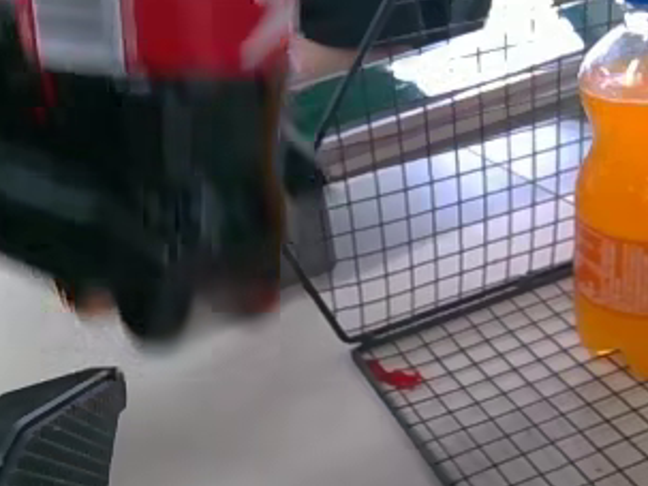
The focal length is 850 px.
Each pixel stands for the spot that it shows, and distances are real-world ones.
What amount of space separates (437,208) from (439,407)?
0.518 ft

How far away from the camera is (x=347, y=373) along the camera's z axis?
0.379 meters

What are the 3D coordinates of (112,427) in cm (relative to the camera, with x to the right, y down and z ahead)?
(-2.4, 2.1, 9.4)

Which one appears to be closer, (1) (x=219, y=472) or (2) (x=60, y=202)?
(2) (x=60, y=202)

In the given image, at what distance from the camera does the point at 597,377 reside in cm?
34.6

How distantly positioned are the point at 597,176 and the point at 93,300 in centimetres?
20.4

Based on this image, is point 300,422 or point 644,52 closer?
point 644,52

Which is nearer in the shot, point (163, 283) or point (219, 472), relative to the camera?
point (163, 283)

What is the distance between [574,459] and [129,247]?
20.5 cm

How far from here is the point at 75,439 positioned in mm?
82

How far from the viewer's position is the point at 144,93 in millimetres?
165

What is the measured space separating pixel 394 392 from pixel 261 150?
0.207 m

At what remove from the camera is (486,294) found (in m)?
0.413

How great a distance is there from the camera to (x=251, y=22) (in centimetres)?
16.0

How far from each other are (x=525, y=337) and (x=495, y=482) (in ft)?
0.304

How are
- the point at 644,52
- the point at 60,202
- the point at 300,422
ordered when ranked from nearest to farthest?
the point at 60,202, the point at 644,52, the point at 300,422

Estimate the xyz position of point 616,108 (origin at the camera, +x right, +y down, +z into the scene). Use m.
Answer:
(0.103, -0.047, 0.301)

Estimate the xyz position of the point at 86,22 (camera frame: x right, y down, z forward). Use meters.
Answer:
(-0.043, -0.040, 0.160)

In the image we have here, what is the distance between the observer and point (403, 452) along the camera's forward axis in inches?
12.88

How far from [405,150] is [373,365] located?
13.5 centimetres

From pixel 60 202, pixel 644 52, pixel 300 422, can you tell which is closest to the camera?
pixel 60 202

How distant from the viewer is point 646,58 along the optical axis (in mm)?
295

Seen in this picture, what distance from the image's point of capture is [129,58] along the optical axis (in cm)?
16.0
